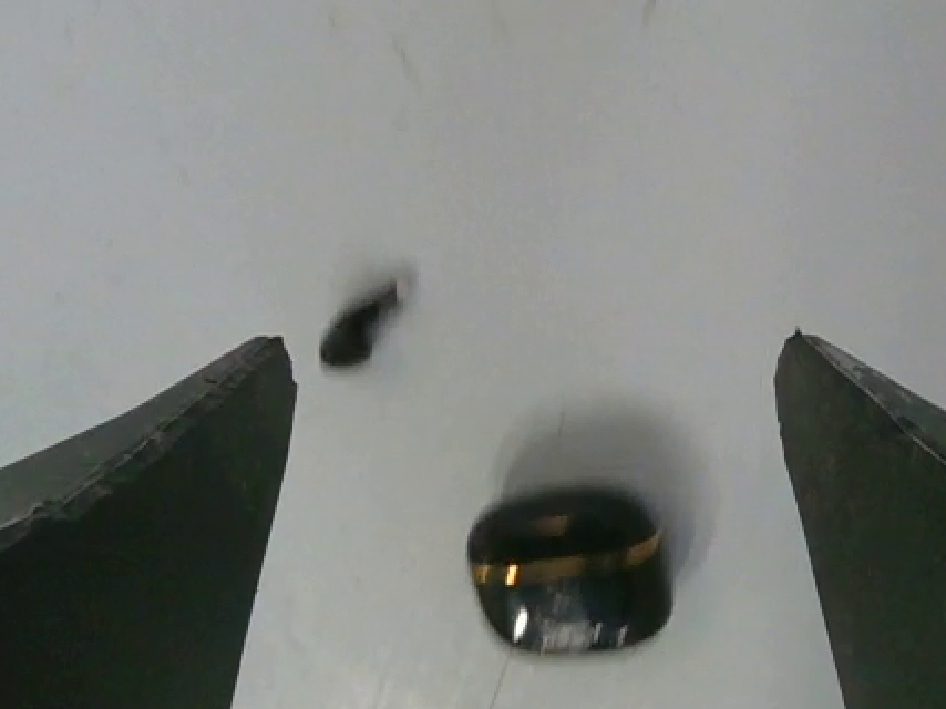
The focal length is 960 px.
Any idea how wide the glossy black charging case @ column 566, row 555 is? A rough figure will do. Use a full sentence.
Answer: The glossy black charging case @ column 566, row 555 has a width of 5 cm.
